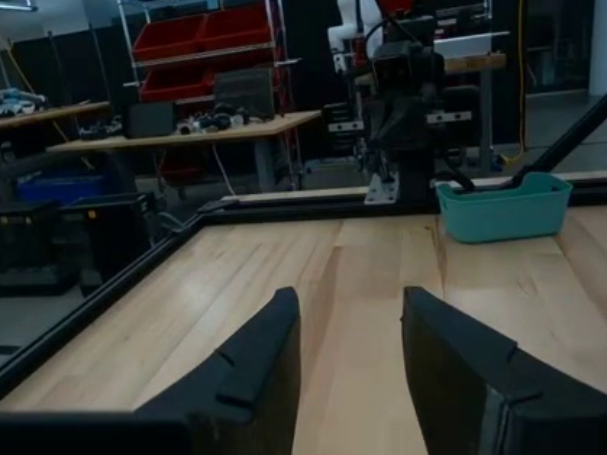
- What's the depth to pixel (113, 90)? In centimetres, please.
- Pixel (113, 90) has a depth from the camera of 414.7 centimetres.
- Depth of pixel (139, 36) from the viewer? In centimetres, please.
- The camera sees pixel (139, 36) at a depth of 369.2 centimetres.
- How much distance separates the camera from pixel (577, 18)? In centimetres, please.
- From the viewpoint of this photo, pixel (577, 18) is 412.0 centimetres away.
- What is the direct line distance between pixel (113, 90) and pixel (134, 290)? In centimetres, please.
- The distance from pixel (113, 90) to pixel (134, 290) is 404.8 centimetres.
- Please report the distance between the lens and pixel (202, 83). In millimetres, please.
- Pixel (202, 83) lies at roughly 3626 millimetres from the camera.
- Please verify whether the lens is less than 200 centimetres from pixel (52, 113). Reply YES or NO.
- NO
